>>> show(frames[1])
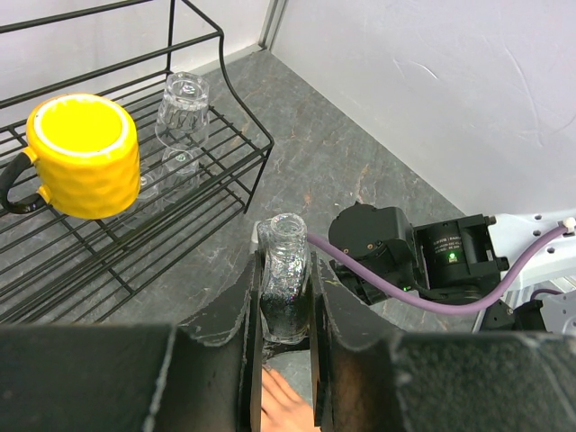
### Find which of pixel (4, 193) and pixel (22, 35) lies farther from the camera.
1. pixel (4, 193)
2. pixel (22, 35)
2

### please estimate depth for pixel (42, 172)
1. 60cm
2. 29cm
2

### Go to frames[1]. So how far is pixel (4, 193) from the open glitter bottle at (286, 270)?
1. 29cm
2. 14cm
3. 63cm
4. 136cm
1

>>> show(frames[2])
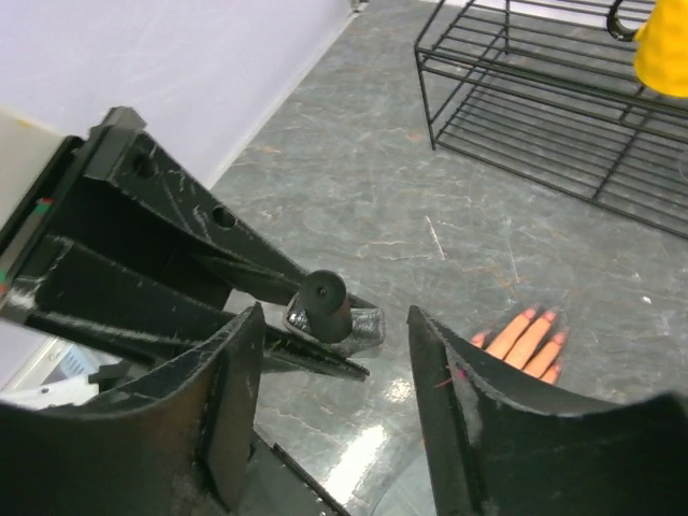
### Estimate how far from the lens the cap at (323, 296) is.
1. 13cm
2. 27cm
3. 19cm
1

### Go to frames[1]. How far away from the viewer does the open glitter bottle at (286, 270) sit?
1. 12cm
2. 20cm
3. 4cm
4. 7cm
1

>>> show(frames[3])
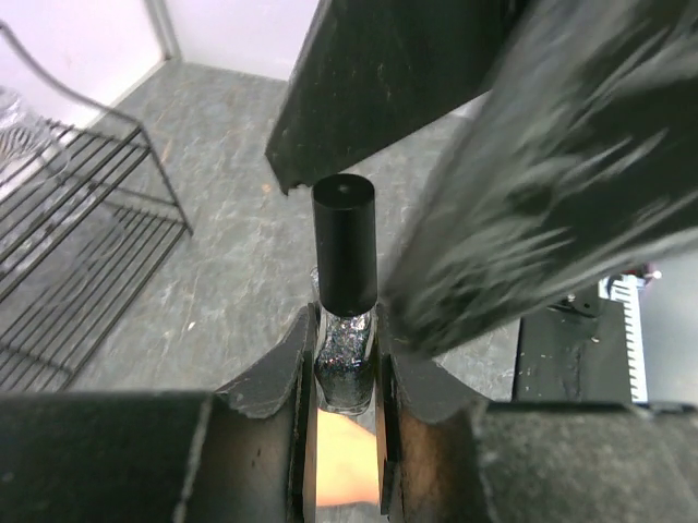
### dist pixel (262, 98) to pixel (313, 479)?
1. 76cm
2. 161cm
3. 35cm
1

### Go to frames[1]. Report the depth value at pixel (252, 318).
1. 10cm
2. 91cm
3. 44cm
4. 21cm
1

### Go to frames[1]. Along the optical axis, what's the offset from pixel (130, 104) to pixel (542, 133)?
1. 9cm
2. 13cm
1

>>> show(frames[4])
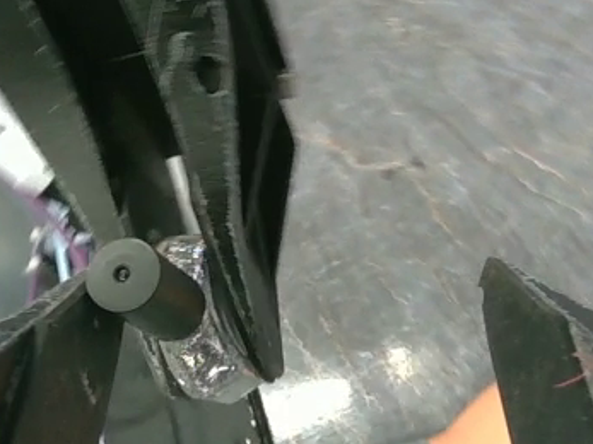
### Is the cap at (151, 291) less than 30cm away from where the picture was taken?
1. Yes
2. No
1

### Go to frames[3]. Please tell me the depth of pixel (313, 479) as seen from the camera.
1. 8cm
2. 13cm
1

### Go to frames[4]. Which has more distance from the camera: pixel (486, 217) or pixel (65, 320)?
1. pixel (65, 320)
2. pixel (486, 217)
2

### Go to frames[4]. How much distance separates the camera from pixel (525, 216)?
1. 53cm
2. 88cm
1

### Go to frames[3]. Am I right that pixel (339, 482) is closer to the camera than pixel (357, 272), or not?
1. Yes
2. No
2

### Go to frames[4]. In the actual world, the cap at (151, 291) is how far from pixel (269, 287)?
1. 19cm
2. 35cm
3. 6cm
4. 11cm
3

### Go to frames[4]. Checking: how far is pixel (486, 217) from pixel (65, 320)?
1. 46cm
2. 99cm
1

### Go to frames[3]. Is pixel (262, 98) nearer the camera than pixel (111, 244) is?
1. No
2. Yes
1

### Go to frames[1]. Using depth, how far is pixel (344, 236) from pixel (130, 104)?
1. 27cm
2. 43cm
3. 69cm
2

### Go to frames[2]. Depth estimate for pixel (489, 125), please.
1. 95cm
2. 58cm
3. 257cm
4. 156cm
2

